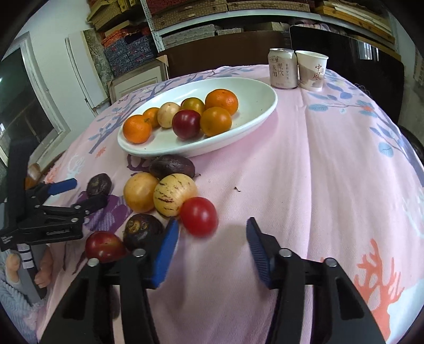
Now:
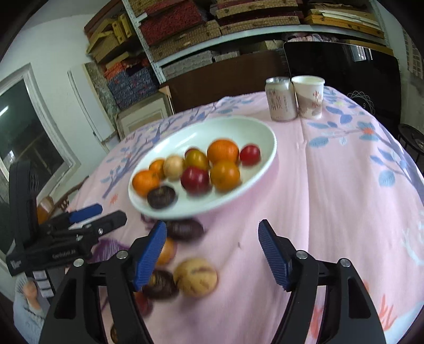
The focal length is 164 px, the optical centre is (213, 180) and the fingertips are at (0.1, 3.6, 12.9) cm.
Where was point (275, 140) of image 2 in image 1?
[276, 95]
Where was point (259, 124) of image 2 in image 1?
[260, 83]
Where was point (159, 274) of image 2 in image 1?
[145, 220]
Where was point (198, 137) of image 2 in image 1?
[195, 93]
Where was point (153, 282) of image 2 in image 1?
[137, 228]
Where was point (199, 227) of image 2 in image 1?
[191, 166]
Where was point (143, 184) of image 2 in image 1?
[134, 128]
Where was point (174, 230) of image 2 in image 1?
[163, 164]
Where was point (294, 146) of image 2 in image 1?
[294, 108]
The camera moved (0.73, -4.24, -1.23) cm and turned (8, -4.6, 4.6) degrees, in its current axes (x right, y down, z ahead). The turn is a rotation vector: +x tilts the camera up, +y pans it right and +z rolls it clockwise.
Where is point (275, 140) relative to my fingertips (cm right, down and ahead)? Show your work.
Match in image 1: (276, 95)
Lens distortion: too large to triangulate
Depth ≈ 21.2 cm
Right of the camera ≈ 8.7 cm
Down from the camera ≈ -5.6 cm
From the fingertips = (right, down, depth) − fingertips = (8.7, -5.6, 21.2) − (0.1, 3.6, 12.9) = (8.6, -9.2, 8.3) cm
Between the fingers? no
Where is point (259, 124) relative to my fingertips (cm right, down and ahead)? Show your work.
Match in image 1: (260, 83)
Lens distortion: too large to triangulate
Depth ≈ 26.9 cm
Right of the camera ≈ 8.2 cm
Down from the camera ≈ -9.9 cm
From the fingertips = (right, down, depth) − fingertips = (8.2, -9.9, 26.9) − (0.1, 3.6, 12.9) = (8.1, -13.5, 14.0) cm
Between the fingers? no
